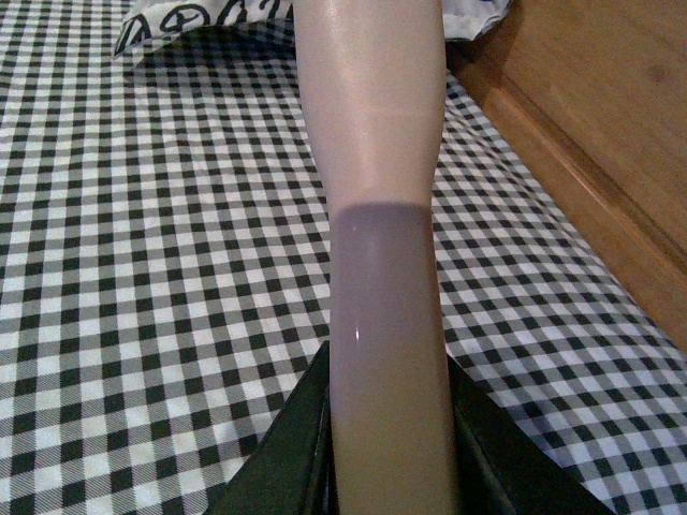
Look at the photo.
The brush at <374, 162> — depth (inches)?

about 3.6 inches

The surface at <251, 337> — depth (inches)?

about 10.6 inches

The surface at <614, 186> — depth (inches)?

about 14.8 inches

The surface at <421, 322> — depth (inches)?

about 3.2 inches

